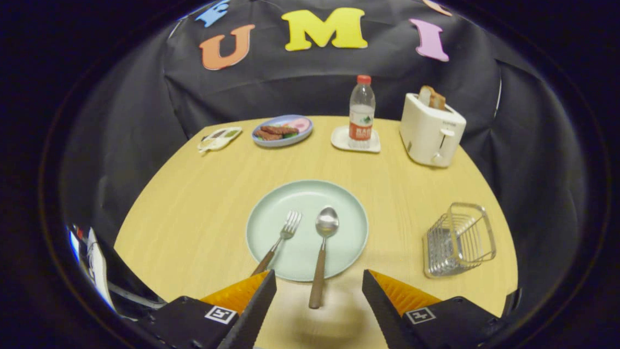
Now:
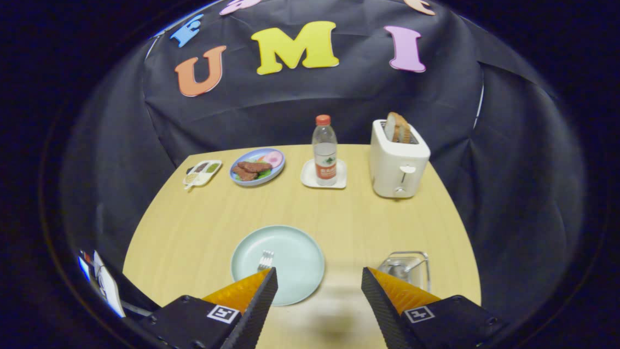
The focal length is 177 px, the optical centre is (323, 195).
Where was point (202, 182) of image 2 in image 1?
[218, 146]
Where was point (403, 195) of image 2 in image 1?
[440, 162]
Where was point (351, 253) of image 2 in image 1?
[391, 217]
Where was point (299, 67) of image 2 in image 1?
[328, 46]
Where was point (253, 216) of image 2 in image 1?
[277, 175]
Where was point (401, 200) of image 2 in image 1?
[437, 169]
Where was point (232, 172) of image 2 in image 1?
[254, 135]
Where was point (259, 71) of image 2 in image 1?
[287, 47]
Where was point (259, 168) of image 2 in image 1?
[285, 130]
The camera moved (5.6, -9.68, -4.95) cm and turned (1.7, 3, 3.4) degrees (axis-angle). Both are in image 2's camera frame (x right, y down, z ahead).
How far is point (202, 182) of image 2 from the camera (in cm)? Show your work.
In image 1: (218, 146)
Lens distortion: too large to triangulate
Depth by eye ≈ 52.9 cm
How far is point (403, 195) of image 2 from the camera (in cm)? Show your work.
In image 1: (440, 162)
Lens distortion: too large to triangulate
Depth by eye ≈ 43.7 cm
